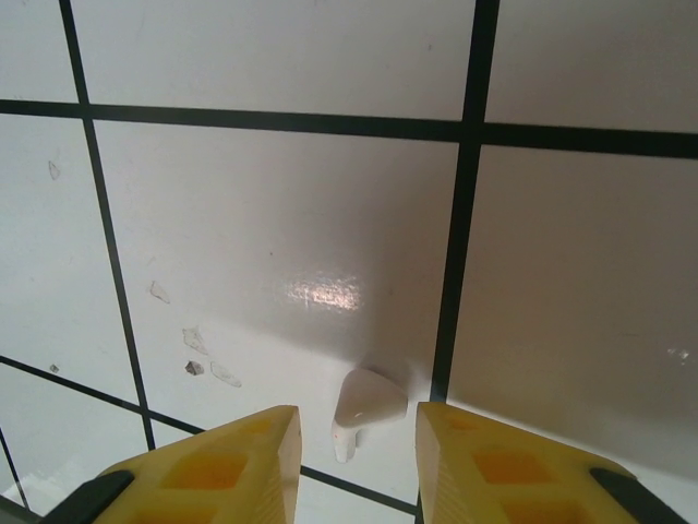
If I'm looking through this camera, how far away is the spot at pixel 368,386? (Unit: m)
The camera sees the spot at pixel 368,386 at a depth of 0.103 m.
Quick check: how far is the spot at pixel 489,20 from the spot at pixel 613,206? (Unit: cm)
Measured in 3D, the distance from the spot at pixel 489,20 to the spot at pixel 613,206 is 3.9 cm.
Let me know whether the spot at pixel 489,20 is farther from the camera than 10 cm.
No.
